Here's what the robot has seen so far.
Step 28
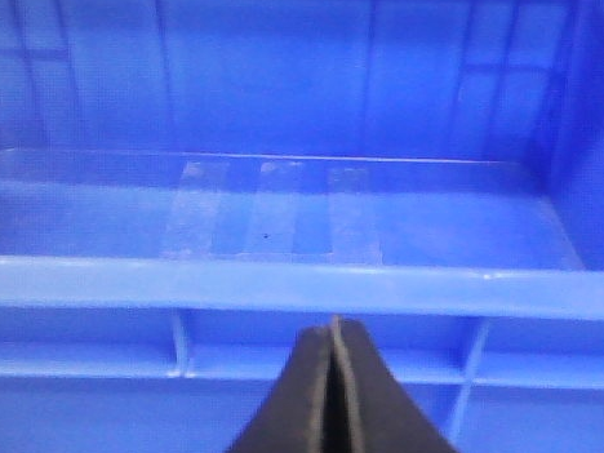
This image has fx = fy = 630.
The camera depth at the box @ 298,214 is 40 cm.
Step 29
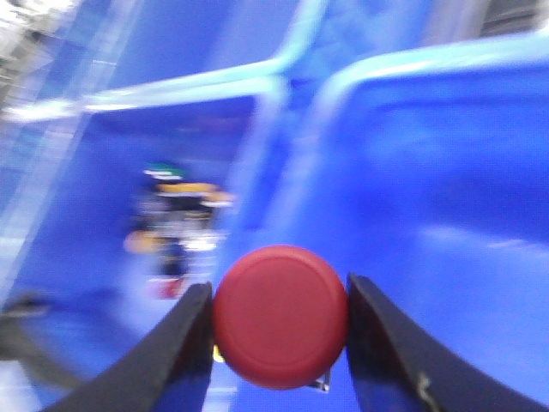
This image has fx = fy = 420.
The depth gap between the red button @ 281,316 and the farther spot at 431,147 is 18 cm.
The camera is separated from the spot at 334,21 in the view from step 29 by 32 cm.
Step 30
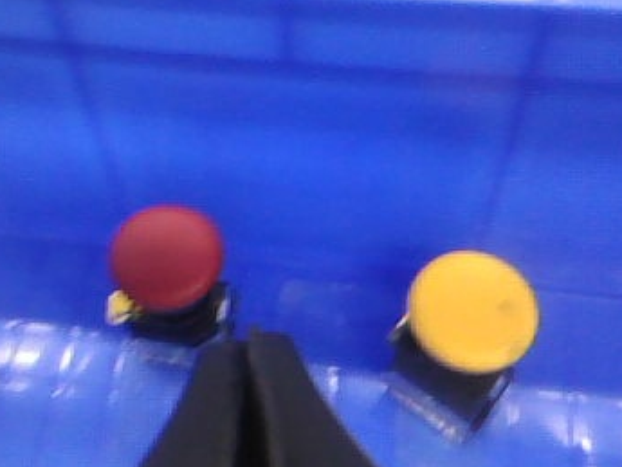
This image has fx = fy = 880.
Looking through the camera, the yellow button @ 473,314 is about 27 cm away.
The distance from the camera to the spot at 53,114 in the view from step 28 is 44 cm.
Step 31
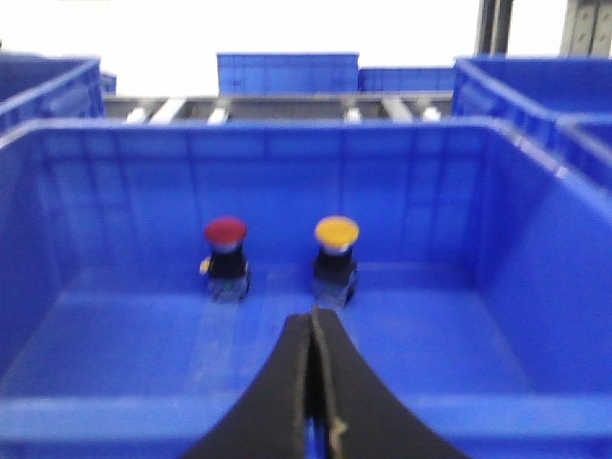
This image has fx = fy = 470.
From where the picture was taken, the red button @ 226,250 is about 40 cm away.
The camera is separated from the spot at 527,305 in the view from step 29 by 28 cm.
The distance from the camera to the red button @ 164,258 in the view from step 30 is 28 cm.
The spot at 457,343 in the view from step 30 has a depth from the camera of 27 cm.
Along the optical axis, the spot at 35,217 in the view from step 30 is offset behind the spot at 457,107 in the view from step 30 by 9 cm.
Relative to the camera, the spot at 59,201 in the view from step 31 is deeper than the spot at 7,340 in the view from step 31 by 7 cm.
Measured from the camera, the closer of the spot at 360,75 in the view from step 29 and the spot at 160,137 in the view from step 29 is the spot at 360,75 in the view from step 29.
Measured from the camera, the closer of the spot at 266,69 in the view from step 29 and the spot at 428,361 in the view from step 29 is the spot at 428,361 in the view from step 29.
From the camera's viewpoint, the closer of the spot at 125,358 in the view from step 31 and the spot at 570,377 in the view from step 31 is the spot at 570,377 in the view from step 31.
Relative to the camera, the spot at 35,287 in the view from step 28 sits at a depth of 14 cm.
